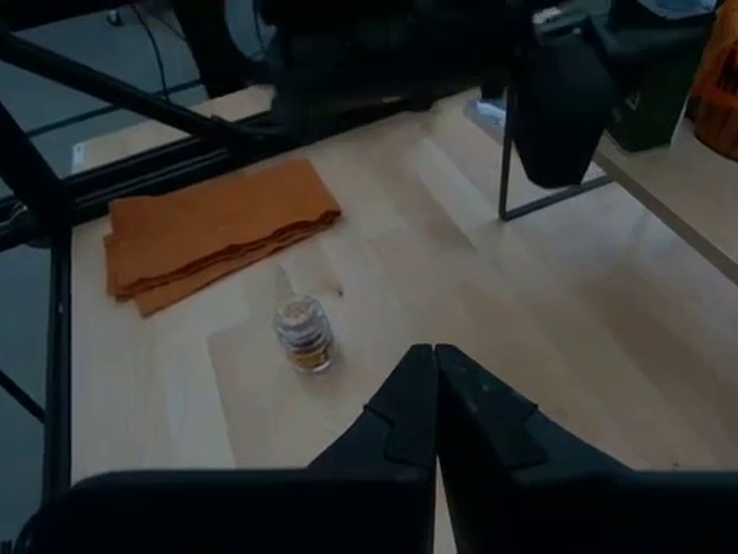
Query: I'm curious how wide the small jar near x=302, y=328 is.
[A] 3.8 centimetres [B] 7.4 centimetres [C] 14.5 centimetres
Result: [A]
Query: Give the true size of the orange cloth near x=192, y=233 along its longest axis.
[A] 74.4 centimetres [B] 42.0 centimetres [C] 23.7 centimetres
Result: [C]
